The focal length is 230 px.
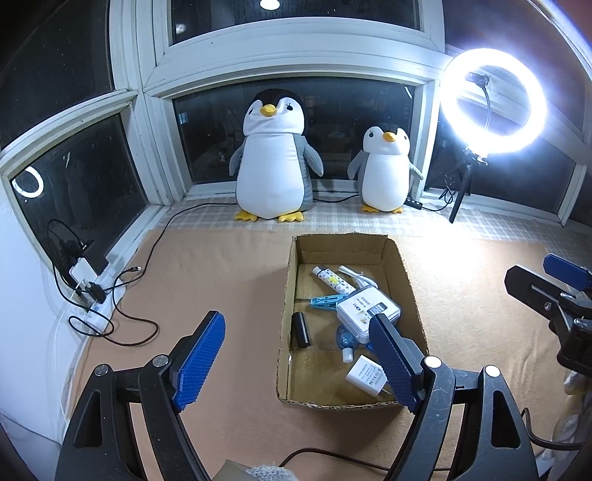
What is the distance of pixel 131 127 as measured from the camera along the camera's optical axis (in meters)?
0.422

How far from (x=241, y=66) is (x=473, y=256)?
2.210 feet

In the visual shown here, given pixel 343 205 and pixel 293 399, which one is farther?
pixel 343 205

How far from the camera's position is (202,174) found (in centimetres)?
64.6

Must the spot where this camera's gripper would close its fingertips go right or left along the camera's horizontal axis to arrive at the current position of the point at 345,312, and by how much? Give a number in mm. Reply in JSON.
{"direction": "right", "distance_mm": 64}

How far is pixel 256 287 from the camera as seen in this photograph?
388 mm

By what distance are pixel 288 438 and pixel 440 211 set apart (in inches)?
24.79

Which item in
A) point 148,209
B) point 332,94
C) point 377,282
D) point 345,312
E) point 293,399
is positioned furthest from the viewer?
point 148,209

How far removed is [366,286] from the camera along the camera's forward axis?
32.8 cm

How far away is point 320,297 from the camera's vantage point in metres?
0.344

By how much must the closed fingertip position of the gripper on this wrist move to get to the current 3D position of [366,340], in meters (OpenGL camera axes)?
(0.088, -0.078, -0.137)

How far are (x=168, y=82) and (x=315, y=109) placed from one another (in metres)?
0.391

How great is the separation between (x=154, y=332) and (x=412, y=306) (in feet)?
1.328

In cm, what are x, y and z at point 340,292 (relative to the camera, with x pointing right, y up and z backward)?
(6.6, -6.2, -34.4)

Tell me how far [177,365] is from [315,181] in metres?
0.610

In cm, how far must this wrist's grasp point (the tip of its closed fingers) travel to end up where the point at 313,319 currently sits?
21.4

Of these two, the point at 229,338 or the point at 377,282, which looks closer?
the point at 229,338

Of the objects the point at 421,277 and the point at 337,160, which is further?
the point at 337,160

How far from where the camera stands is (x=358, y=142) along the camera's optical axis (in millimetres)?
541

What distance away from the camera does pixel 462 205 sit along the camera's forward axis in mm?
566

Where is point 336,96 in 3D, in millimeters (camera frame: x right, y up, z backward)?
(96, 381, -460)

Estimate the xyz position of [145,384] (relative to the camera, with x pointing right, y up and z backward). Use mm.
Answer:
(-51, -45, -54)

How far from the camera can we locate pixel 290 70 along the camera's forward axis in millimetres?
390

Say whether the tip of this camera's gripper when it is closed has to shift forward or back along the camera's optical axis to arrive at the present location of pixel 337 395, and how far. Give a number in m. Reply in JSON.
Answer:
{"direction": "forward", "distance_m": 0.114}

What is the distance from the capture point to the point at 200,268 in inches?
16.72

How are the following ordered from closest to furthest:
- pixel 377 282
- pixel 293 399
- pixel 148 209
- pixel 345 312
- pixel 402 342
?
pixel 402 342 < pixel 293 399 < pixel 345 312 < pixel 377 282 < pixel 148 209

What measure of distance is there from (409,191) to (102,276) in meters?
0.795
